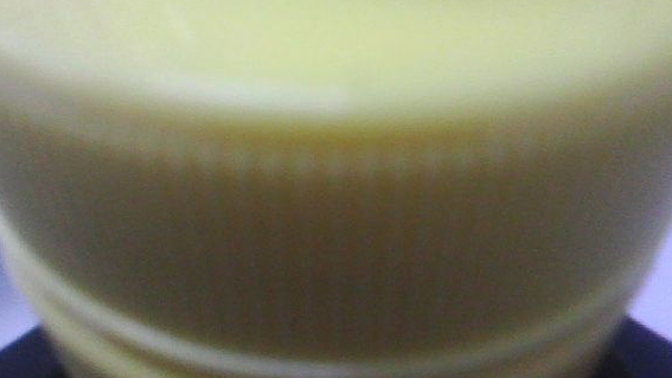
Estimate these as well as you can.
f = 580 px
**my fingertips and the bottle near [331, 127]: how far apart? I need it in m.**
About 0.071 meters.

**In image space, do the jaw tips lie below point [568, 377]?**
No.

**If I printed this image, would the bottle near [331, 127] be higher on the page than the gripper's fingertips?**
Yes.

